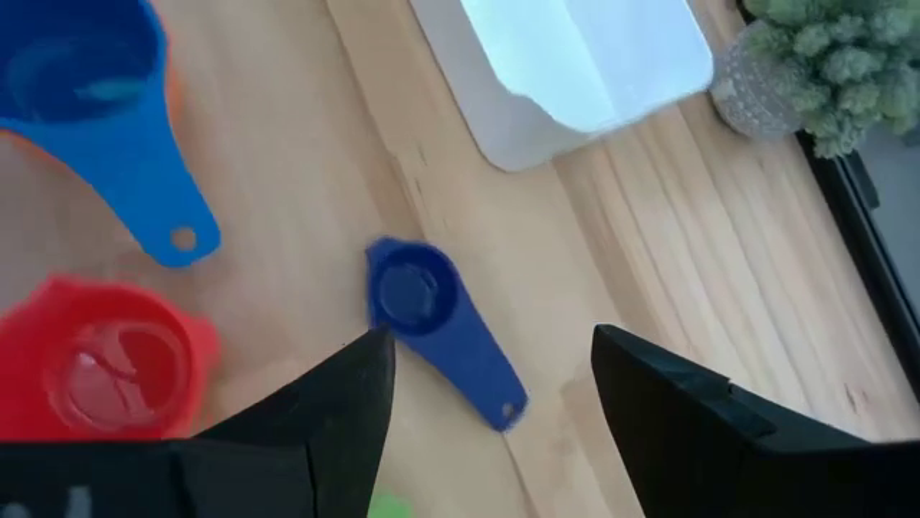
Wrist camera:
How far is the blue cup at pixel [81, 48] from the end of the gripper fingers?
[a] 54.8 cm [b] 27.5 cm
[b] 27.5 cm
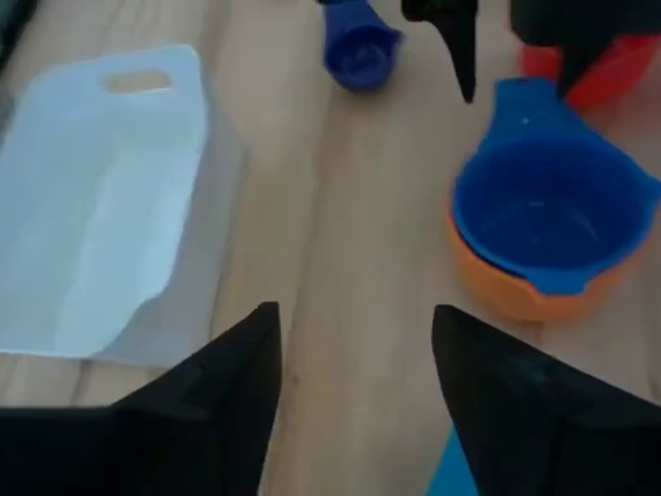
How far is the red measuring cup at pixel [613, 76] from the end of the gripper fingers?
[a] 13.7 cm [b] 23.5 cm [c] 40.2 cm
[b] 23.5 cm
